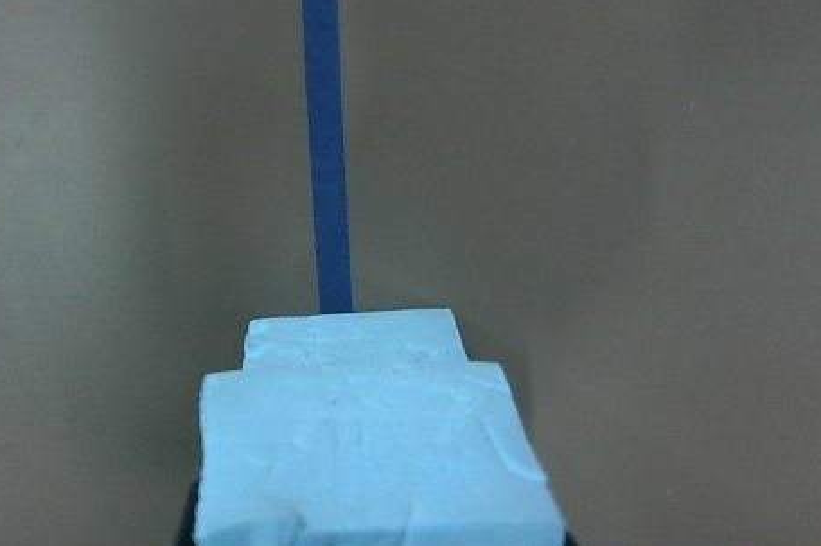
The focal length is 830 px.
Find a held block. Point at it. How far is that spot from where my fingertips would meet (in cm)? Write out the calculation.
Where the fingertips would meet: pixel (362, 526), depth ≈ 16.0 cm
Held block: pixel (376, 514), depth ≈ 13.9 cm
Ahead = object depth - fingertip depth = 13.9 - 16.0 = -2.1 cm
Right of the fingertips ≈ 0.1 cm
Down from the fingertips ≈ -1.0 cm
Straight-line distance = √(ahead² + right² + down²) = √((-2.1)² + 0.1² + (-1.0)²) = 2.3 cm
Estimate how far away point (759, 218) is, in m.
0.241
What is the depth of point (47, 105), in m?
0.240
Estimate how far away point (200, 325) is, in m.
0.255
